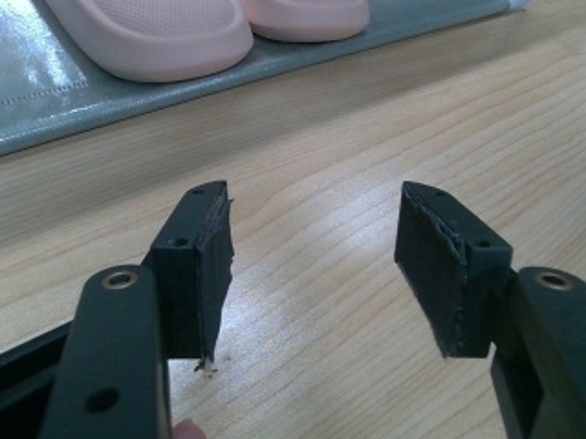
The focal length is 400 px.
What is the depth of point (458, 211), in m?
0.09
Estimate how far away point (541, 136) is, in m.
0.25
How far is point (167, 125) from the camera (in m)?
0.20
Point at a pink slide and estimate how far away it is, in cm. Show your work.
Location: (156, 41)
Opposite edges: (75, 41), (251, 41)
Size in pixels = 251 - 75 = 176 px
Physical size ≈ 8.6 cm
Distance = focal length * physical size / size in pixels = 400 * 8.6 / 176 = 19.5 cm
